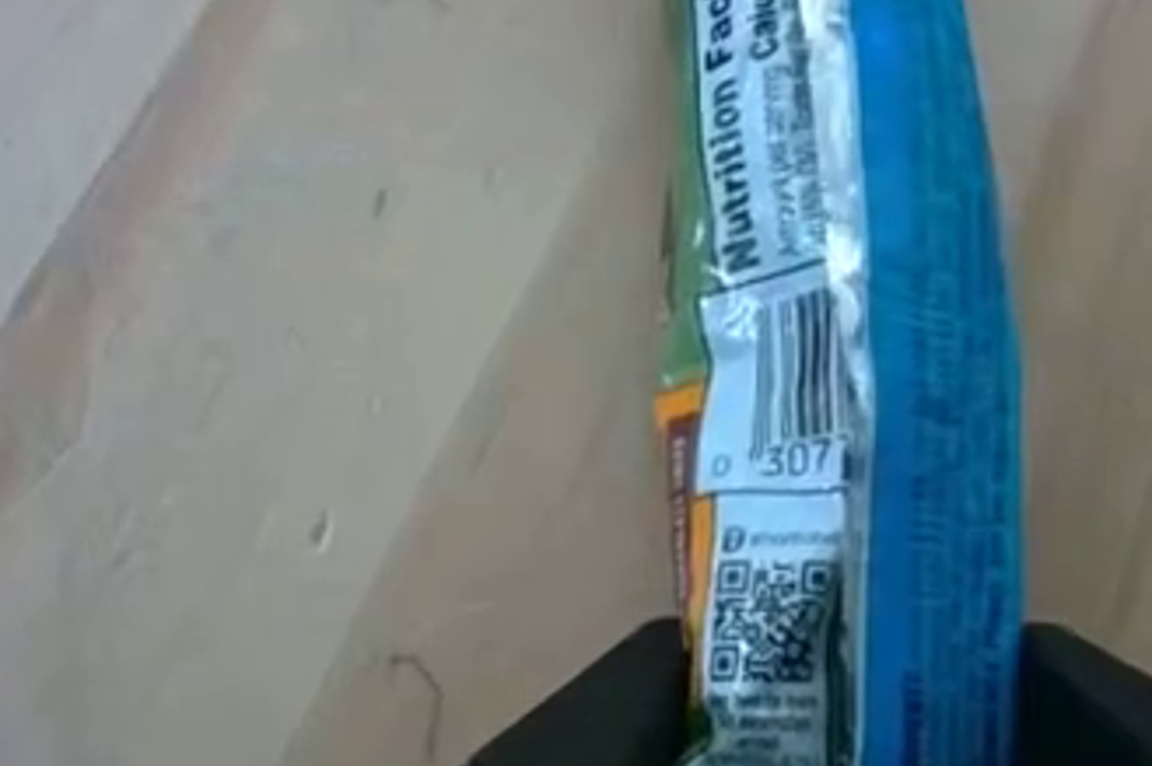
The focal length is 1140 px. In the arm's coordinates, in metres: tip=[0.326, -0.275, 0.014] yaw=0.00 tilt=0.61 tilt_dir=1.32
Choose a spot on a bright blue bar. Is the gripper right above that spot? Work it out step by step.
Bright blue bar: at (845, 358)
Going straight down, the gripper lands at: (853, 667)
Error right in the picture: about -0.006 m
Error up in the picture: about 0.023 m
Picture right, in the arm's axes = (cos(yaw), sin(yaw)) = (cos(0.00), sin(0.00)) = (1.000, 0.000)
Picture up, in the arm's axes = (-sin(yaw), cos(yaw)) = (0.000, 1.000)
Move = error right * picture right + error up * picture up = -0.006 * (1.000, 0.000) + 0.023 * (0.000, 1.000) = (-0.006, 0.023) m
New position = tip + move = (0.326, -0.275) + (-0.006, 0.023) = (0.320, -0.252) m
Distance to move = sqrt((-0.006)^2 + 0.023^2) = 0.024 m
Lined up (within 0.02 m)? 0.024 >= 0.02, so no
